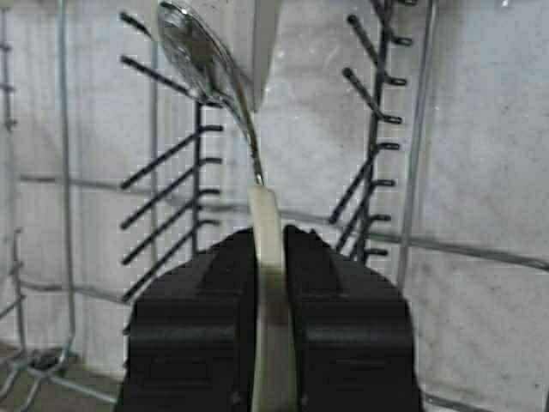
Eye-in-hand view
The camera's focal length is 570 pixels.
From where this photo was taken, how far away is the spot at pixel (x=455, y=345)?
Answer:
Roughly 29.3 centimetres
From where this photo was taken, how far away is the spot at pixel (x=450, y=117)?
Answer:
Roughly 26.8 centimetres
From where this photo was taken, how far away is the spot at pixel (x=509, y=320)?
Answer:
Roughly 27.8 centimetres
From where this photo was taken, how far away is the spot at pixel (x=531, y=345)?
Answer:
Roughly 27.6 centimetres
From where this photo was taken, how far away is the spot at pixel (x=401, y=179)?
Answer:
Roughly 28.3 centimetres
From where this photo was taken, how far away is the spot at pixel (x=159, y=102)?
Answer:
Roughly 32.6 centimetres
